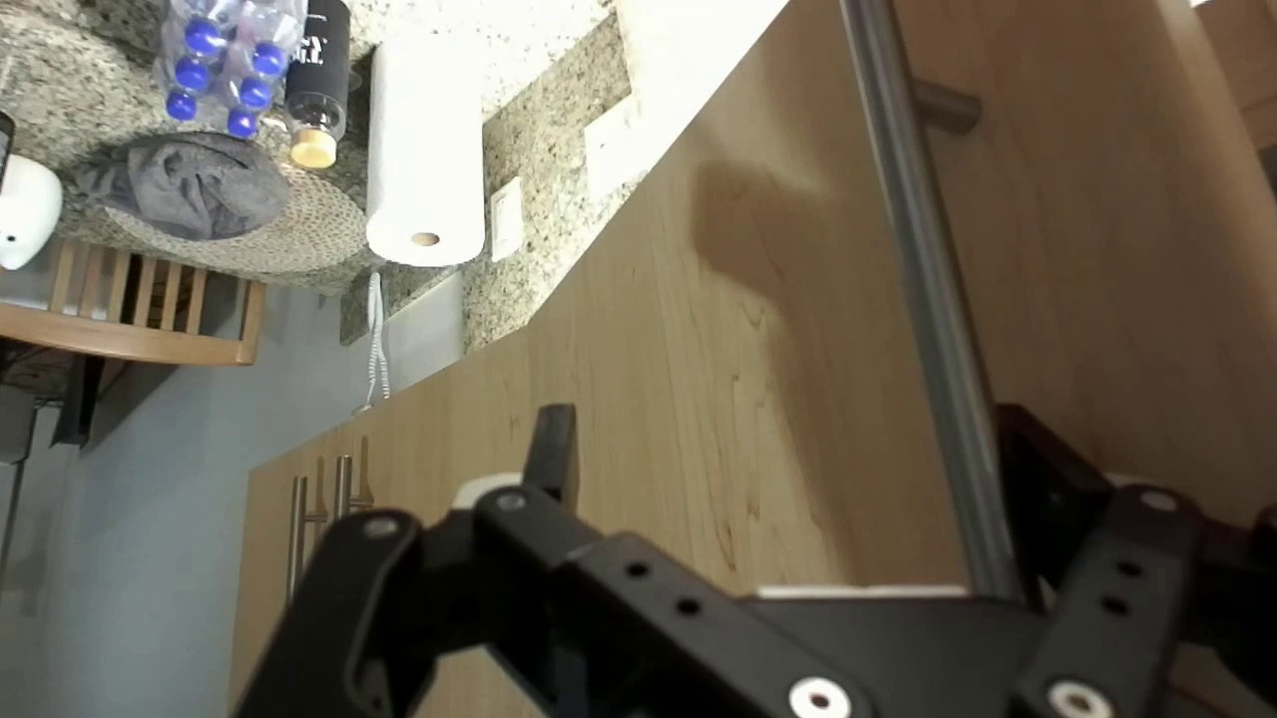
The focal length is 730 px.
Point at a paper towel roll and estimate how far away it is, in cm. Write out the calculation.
Position in the image: (427, 111)
Opposite edges: (369, 146), (481, 146)
Size in the image = 481 - 369 = 112 px
Real size ≈ 15.0 cm
Distance from the camera = focal length * real size / size in the image = 730 * 15.0 / 112 = 97.8 cm
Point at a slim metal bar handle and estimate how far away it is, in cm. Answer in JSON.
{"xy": [299, 517], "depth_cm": 68.8}
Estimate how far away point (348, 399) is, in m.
1.46
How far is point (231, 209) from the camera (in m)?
1.07
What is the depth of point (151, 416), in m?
2.69
